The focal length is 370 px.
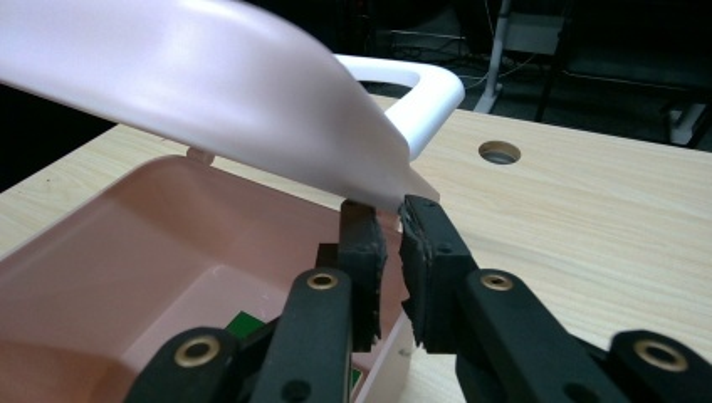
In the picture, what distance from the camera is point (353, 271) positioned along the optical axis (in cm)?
7.7

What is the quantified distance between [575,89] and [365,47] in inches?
41.13

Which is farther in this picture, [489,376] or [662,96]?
[662,96]

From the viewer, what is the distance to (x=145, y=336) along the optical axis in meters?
0.295

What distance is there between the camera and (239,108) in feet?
0.212

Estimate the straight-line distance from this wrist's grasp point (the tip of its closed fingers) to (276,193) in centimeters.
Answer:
13.9

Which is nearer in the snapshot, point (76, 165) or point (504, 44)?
point (76, 165)

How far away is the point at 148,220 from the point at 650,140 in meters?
1.785

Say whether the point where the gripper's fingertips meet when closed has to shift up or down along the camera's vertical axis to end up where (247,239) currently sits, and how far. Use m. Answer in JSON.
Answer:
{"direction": "down", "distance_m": 0.025}

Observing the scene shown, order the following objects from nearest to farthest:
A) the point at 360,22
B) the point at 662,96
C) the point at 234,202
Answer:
the point at 234,202, the point at 662,96, the point at 360,22

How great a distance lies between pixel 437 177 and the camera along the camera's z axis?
1.387ft

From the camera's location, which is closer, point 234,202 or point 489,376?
point 489,376

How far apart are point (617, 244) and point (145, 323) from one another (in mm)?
420

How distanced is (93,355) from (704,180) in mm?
592

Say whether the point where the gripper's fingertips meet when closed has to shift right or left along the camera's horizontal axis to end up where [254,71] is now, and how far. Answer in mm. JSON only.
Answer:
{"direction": "left", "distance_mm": 26}

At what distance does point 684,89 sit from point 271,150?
130.1cm

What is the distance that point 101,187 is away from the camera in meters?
0.453

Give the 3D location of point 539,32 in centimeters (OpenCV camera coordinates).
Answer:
(74.0, -67.5, 145.4)

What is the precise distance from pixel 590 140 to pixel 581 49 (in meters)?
0.844

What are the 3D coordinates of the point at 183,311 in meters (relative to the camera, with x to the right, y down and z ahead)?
(-0.147, 0.095, 0.311)

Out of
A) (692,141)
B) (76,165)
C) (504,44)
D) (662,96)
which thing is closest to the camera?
(76,165)

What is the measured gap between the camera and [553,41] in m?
1.446

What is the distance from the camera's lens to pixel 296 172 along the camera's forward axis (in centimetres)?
7.3

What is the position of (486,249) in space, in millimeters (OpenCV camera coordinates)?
(123, 46, 343)

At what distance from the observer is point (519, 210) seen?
37.5 centimetres

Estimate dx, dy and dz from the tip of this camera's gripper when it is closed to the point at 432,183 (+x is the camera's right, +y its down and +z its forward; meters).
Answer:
(0.079, -0.026, 0.303)

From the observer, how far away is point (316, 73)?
0.224 ft
